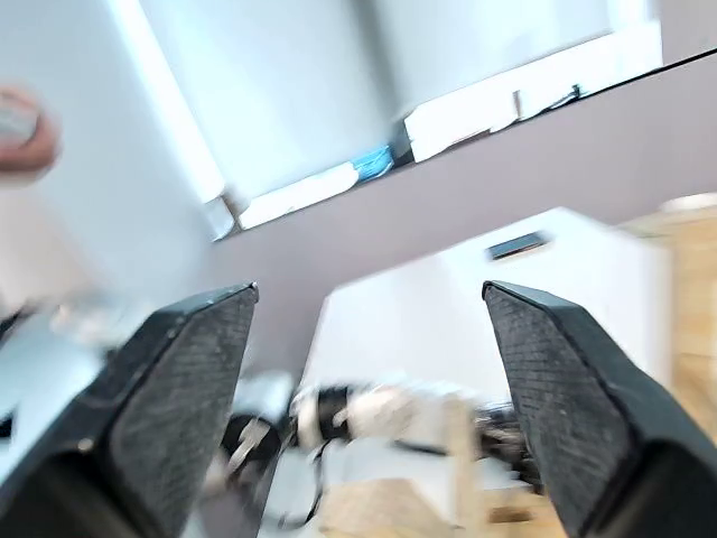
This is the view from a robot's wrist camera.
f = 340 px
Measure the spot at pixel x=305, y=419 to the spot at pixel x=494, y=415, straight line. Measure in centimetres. 21.4cm.
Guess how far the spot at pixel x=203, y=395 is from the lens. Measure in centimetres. 7.4cm.
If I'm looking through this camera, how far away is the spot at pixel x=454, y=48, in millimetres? 1198mm.
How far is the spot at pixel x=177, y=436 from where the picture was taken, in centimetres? 6.8cm.
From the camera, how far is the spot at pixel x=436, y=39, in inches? 46.6in.
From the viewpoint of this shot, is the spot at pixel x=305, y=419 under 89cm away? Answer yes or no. Yes.
